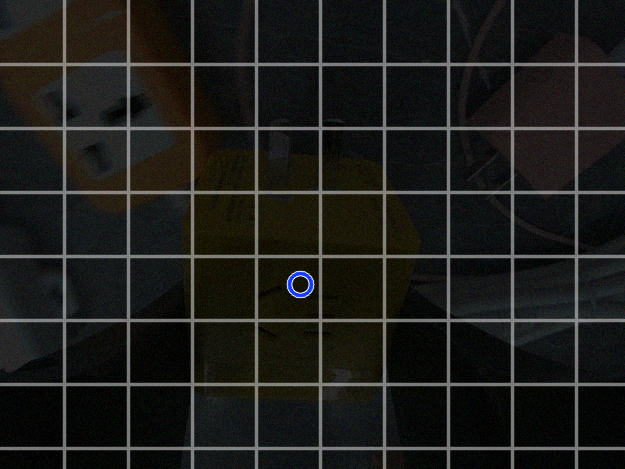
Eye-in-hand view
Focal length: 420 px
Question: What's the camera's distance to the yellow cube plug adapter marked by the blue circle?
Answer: 10.7 cm

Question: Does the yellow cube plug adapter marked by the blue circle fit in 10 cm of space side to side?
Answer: Yes

